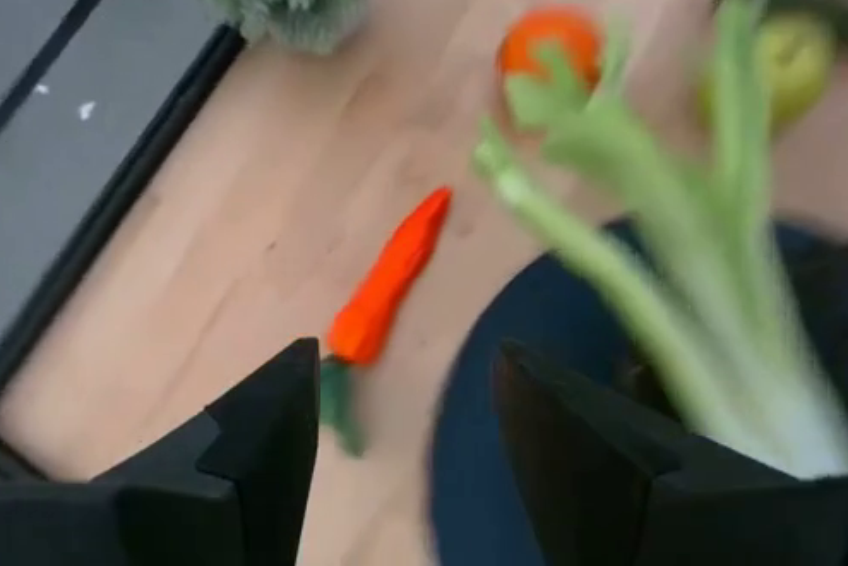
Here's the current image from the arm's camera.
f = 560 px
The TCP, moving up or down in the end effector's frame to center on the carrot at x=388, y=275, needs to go 0.09m down.
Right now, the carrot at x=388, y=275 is 0.28m from the gripper tips.
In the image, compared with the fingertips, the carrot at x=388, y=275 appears higher.
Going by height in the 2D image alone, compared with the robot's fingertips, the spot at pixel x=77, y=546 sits lower.
